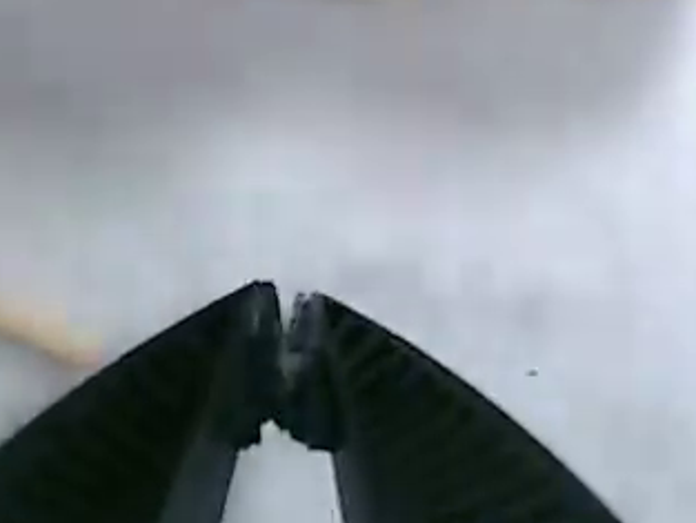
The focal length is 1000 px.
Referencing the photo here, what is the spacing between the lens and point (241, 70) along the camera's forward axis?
0.138 metres

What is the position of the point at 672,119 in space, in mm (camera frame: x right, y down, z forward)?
(49, -21, 149)

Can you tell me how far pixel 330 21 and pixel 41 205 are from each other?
0.154ft

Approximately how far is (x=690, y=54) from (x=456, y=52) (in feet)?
0.119

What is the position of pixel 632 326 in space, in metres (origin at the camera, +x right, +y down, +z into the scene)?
(0.041, 0.009, 0.148)

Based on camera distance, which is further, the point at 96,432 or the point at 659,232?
the point at 659,232

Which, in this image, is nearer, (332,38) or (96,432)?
(96,432)

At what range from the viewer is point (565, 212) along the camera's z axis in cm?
14.6

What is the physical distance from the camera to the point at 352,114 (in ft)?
0.462

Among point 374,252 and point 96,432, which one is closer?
point 96,432

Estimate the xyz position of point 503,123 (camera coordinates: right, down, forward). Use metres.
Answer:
(0.023, -0.020, 0.145)

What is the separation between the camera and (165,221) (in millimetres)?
137

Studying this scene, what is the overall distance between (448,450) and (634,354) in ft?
0.185

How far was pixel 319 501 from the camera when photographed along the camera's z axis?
0.460ft

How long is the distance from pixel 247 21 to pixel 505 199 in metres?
0.045

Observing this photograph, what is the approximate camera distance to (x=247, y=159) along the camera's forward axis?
13.8 cm

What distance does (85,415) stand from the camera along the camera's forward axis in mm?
106

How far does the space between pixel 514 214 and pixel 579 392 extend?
0.089 feet

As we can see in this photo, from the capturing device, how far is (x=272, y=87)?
0.139 meters

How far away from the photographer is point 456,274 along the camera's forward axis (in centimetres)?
14.4
